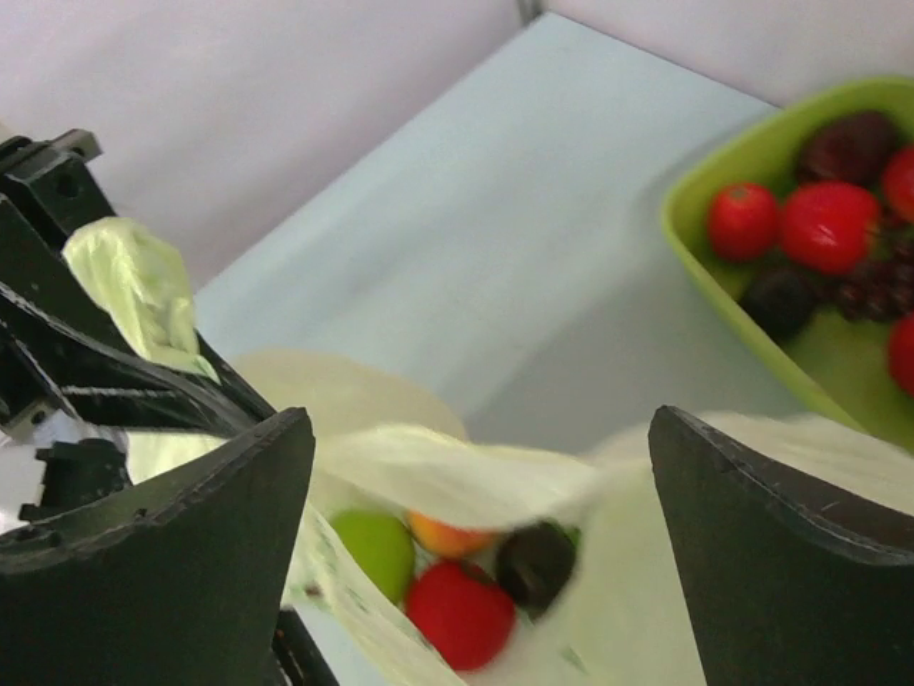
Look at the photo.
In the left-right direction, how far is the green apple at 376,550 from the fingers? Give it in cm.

Left by 8.4 centimetres.

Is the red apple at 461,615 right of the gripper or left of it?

Left.

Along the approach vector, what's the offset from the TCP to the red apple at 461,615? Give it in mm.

49 millimetres.

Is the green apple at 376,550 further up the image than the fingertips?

No.

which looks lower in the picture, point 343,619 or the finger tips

Point 343,619.

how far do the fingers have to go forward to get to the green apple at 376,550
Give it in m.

0.099 metres.

